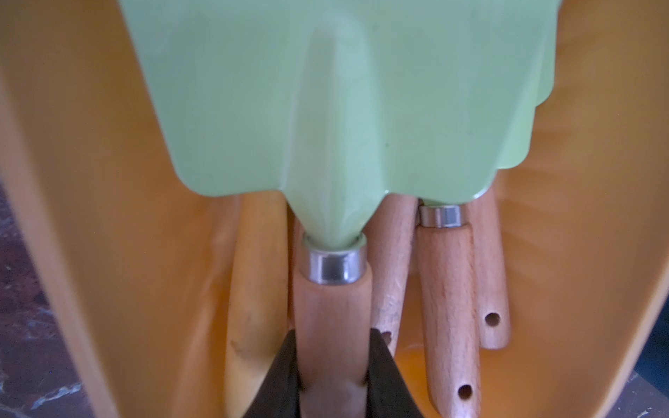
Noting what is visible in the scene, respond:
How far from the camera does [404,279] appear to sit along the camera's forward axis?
106 millimetres

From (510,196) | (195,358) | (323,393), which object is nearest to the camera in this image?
(323,393)

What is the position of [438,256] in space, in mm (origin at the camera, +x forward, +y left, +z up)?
(99, -43, -18)

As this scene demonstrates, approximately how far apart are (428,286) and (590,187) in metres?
0.07

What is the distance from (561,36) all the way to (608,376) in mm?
119

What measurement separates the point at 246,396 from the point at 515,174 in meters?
0.15

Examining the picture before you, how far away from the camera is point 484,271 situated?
107 millimetres

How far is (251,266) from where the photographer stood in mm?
95

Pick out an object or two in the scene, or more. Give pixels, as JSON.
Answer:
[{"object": "light-green shovel", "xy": [333, 107]}]

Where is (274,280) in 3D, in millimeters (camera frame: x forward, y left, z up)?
(96, 24, -27)

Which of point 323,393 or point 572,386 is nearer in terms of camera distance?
point 323,393

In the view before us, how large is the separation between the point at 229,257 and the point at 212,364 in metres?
0.04

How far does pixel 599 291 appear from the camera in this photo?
85mm

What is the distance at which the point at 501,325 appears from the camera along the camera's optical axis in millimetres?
112

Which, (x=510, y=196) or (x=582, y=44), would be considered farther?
(x=510, y=196)

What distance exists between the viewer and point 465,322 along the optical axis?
0.10m

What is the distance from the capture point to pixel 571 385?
3.66 inches

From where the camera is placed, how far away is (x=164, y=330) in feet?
0.25
